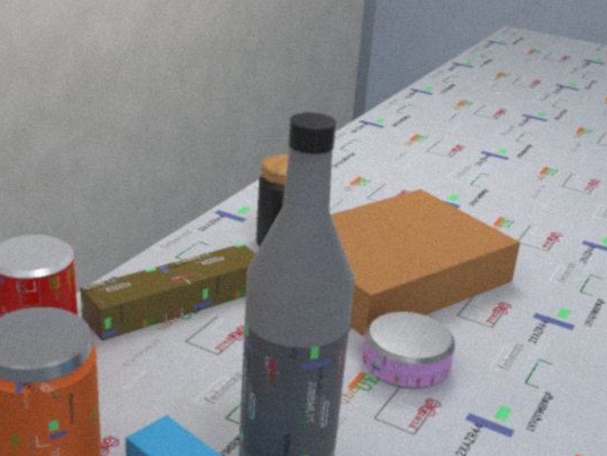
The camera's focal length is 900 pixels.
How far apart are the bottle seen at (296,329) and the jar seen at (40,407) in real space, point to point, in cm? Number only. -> 18.6
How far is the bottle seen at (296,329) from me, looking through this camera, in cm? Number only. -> 61.3
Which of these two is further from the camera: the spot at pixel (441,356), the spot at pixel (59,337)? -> spot at pixel (441,356)
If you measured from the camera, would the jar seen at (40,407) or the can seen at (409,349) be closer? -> jar
